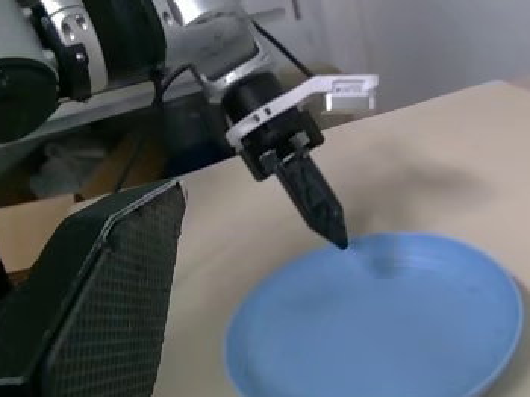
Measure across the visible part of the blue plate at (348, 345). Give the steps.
True size ≈ 17.9 cm
Edge pixels: (228, 375), (521, 302)
Apparent size = sqrt((521 - 228)^2 + (375 - 302)^2) = 302 px
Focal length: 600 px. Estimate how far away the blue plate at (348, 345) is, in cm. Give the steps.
Depth = focal length * true size / apparent size = 600 * 17.9 / 302 = 35.6 cm
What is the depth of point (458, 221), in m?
0.498
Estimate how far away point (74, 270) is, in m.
0.066
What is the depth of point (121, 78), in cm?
39.6
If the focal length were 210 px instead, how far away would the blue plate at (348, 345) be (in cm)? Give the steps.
Depth = focal length * true size / apparent size = 210 * 17.9 / 302 = 12.4 cm
